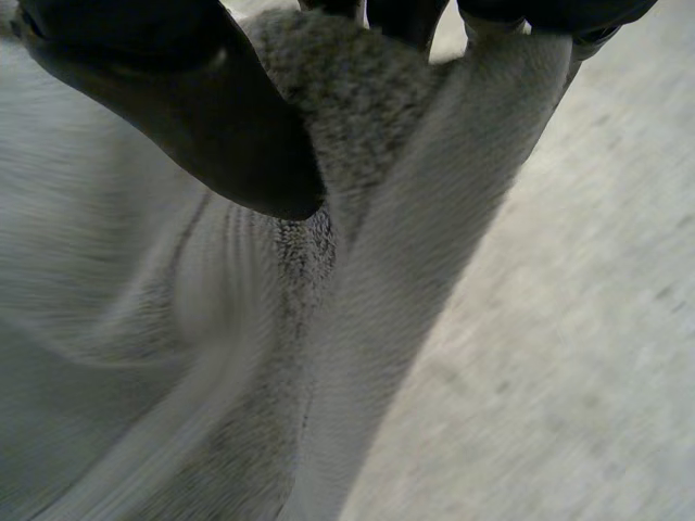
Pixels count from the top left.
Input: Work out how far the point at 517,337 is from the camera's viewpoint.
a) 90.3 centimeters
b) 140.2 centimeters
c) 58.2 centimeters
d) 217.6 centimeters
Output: c)
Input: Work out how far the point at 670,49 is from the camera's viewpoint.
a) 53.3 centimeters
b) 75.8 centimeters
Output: b)
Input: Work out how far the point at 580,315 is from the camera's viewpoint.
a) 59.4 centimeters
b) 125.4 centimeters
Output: a)
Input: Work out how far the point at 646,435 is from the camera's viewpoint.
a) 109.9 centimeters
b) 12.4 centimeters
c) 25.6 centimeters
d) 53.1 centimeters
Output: d)
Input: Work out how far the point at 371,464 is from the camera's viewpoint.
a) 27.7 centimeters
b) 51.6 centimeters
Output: b)
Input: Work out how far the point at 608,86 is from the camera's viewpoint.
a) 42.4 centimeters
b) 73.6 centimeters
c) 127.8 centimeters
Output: b)
